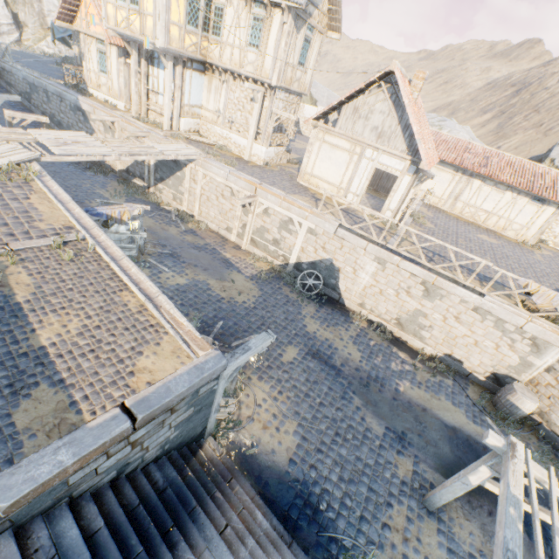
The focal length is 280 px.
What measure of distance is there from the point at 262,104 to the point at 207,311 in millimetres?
11960

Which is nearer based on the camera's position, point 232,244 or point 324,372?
point 324,372

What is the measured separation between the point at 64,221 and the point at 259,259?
27.7 feet

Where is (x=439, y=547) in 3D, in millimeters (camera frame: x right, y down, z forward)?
(3725, 6222, 6496)

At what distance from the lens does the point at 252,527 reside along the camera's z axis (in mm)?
5441

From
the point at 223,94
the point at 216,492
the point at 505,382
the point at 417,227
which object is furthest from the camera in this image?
the point at 223,94

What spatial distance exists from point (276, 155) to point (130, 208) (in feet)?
36.3

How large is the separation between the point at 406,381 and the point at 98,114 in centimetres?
2002

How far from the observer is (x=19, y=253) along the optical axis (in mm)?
5781

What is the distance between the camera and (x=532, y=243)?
18844mm

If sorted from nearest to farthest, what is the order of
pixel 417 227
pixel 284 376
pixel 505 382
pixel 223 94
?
1. pixel 284 376
2. pixel 505 382
3. pixel 417 227
4. pixel 223 94

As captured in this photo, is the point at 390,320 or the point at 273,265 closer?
the point at 390,320

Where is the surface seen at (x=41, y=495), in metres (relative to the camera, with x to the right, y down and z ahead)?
(-2.86, 2.60, 3.36)

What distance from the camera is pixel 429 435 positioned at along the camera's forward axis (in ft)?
28.9

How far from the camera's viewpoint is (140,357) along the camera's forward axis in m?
4.66

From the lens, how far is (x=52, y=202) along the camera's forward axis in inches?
298

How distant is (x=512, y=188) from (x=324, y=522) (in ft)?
71.7

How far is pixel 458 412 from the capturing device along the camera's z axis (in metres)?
9.88

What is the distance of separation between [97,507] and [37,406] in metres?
1.82

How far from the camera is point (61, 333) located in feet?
15.2

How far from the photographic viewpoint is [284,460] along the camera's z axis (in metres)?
7.07

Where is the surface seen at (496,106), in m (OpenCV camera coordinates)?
(43.92, -35.09, 56.56)
